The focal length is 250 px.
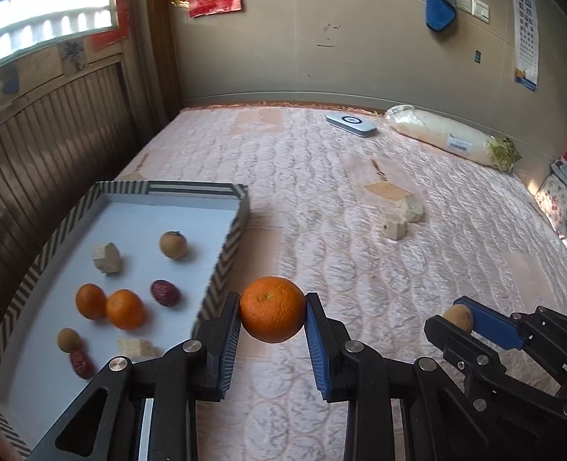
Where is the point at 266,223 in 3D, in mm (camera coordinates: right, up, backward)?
(-17, 7, -260)

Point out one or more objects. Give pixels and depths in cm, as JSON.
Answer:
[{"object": "pink quilted bed", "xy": [355, 204], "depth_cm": 28.9}, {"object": "orange", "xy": [272, 310], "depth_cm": 10.1}, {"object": "tray", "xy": [222, 266], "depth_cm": 18.9}]

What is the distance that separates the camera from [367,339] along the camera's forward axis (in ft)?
0.568

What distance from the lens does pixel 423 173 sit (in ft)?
1.159

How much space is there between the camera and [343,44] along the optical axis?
0.578 metres

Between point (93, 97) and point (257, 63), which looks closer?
point (93, 97)

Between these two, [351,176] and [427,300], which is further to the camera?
[351,176]

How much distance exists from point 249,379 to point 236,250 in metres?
0.120

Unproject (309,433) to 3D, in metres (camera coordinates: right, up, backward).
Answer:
(0.020, -0.134, -0.123)

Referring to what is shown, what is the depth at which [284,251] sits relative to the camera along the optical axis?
0.234 m

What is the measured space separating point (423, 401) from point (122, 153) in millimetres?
676

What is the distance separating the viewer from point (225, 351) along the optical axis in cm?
7.6

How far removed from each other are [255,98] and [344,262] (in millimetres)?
683

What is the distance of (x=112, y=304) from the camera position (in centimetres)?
15.5

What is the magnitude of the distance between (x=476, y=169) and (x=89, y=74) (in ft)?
2.704

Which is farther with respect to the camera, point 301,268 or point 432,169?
point 432,169

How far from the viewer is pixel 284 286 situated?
10.9cm

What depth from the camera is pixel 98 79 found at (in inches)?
13.85
